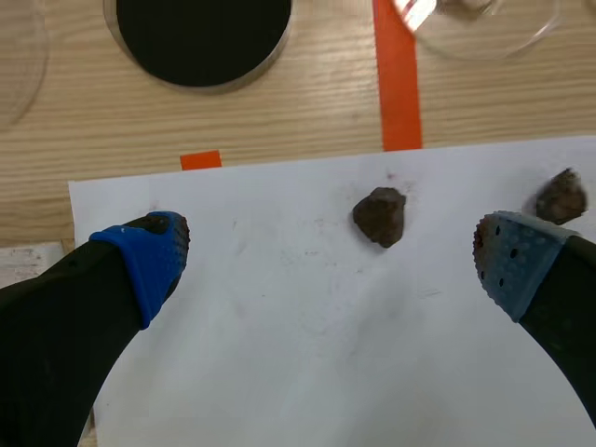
- sensor-to-pixel [96, 183] distance: 7.2 in
- pixel [403, 421] depth value: 7.5 in
- the white paper sheet at [307, 372] distance from viewpoint: 7.4 in
- pixel [400, 429] range from camera: 7.5 in
- pixel [503, 72] camera range: 7.2 in
- deeper of pixel [70, 408] and pixel [418, 124]: Pixel [418, 124]
